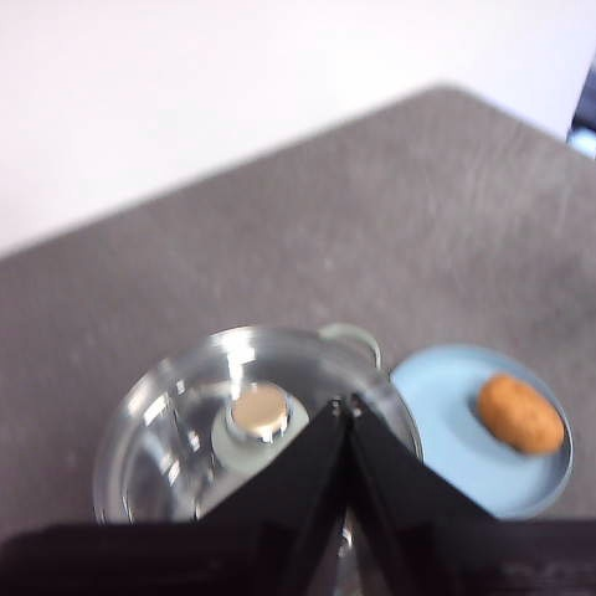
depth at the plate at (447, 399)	63.5 cm
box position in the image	Not found
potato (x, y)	(520, 414)
